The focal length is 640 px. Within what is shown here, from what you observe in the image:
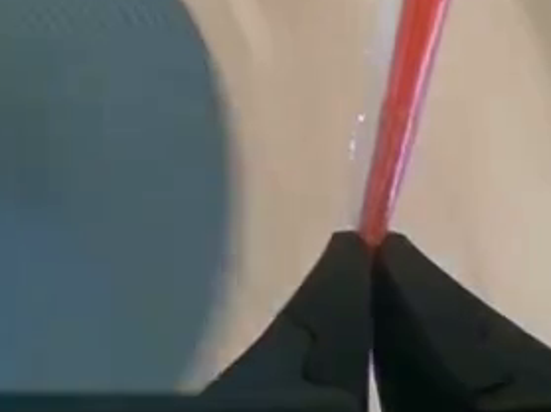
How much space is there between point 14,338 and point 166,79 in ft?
0.482

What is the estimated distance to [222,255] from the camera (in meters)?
0.325

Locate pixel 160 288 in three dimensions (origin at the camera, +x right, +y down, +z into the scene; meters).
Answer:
(-0.056, 0.040, 0.320)

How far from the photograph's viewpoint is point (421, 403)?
72 millimetres

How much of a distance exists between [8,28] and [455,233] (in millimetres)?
258

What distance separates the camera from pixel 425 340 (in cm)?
7.0

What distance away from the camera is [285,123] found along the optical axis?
338 mm

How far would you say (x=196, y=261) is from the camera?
32.3 cm

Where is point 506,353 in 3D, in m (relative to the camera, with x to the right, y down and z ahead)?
(0.024, 0.015, 0.066)

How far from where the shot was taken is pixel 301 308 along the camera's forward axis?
0.249 ft

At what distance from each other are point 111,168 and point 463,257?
189mm

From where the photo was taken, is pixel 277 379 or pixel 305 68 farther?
pixel 305 68

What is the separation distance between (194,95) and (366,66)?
96 millimetres

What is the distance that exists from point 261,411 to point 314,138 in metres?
0.308

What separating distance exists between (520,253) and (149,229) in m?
0.196

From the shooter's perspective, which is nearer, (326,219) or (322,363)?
(322,363)

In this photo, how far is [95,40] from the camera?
0.334 metres

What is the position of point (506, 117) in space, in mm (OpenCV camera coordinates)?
(130, -50, 351)

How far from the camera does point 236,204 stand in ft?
1.081

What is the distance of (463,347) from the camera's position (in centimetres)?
6.7

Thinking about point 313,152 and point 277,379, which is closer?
point 277,379
